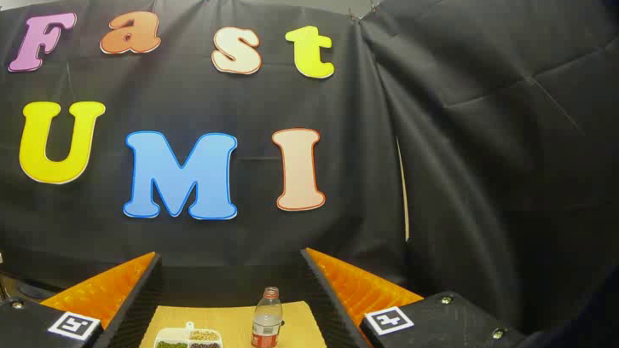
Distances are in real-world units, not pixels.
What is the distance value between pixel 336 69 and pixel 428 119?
0.394 meters

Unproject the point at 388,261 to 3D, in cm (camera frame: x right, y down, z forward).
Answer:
(29.4, 34.4, 89.3)

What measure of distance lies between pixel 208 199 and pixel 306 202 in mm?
288

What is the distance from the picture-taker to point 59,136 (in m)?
0.521

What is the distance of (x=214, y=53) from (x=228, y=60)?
0.174 feet

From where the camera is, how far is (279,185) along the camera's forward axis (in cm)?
79.0

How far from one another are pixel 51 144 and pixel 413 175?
3.690ft

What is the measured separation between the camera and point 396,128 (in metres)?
0.927

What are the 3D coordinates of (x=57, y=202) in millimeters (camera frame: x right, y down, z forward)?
(-681, 122, 517)

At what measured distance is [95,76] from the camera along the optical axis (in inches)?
22.80

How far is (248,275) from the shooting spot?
0.749 meters

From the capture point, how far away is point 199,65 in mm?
728

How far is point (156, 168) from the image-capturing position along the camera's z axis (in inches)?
25.28

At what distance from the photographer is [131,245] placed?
60.7 cm

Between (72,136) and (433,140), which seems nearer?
(72,136)

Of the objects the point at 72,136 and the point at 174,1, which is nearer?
the point at 72,136

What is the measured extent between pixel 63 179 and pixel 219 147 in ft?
1.550

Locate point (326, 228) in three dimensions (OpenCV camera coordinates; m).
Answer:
(0.058, 0.190, 0.842)

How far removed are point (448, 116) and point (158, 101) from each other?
2.890ft

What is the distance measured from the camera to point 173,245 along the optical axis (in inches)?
25.83
